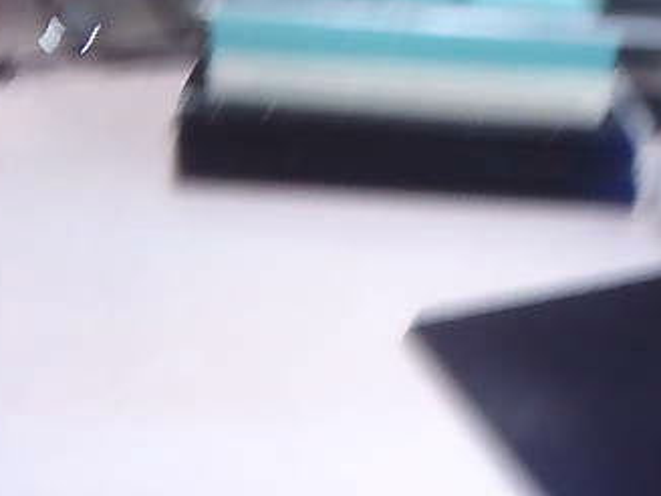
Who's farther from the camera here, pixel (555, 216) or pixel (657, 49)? Pixel (657, 49) lies farther out.
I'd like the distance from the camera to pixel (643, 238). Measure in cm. About 52.7 cm.
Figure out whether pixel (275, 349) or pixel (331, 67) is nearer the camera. Pixel (275, 349) is the nearer one.
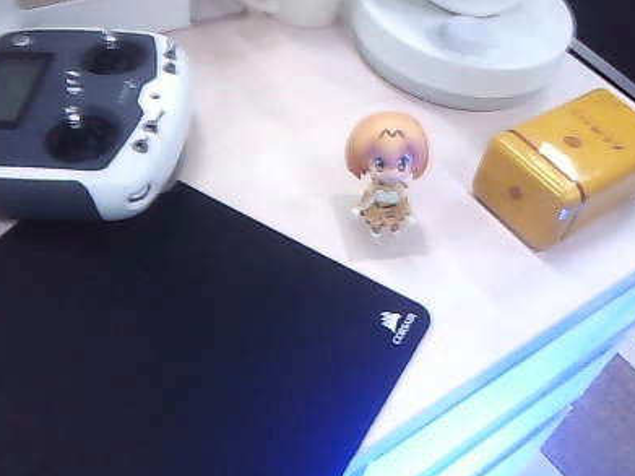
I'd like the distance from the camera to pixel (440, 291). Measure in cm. About 51.9 cm.
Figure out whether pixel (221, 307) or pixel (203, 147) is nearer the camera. Pixel (221, 307) is the nearer one.
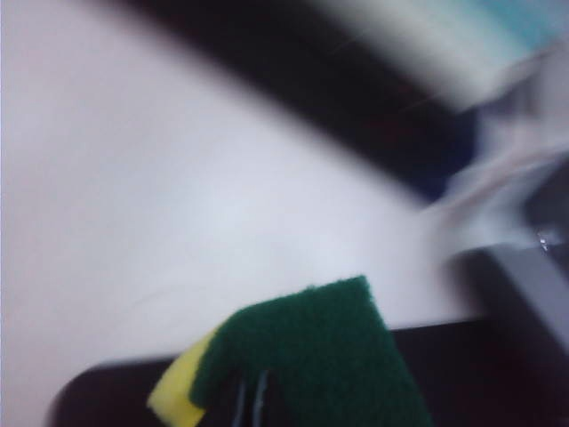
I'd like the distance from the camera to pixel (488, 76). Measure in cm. About 21.2 cm.
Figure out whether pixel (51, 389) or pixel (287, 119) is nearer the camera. Pixel (51, 389) is the nearer one.
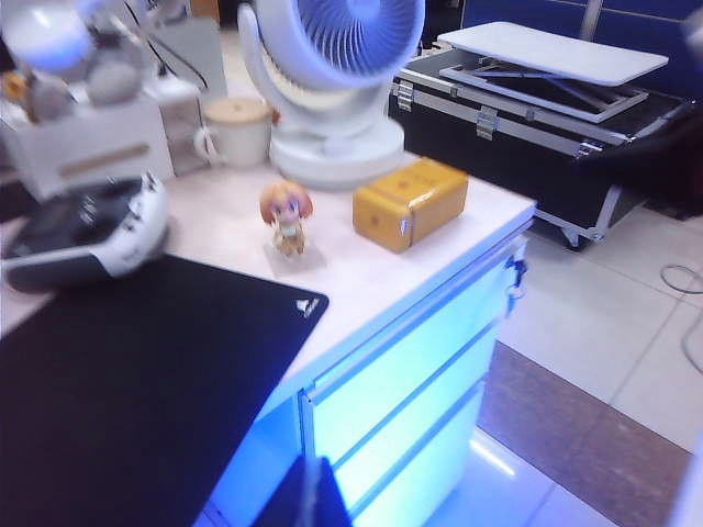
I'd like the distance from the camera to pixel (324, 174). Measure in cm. About 70.3 cm.
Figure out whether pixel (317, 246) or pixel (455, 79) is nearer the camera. Pixel (317, 246) is the nearer one.
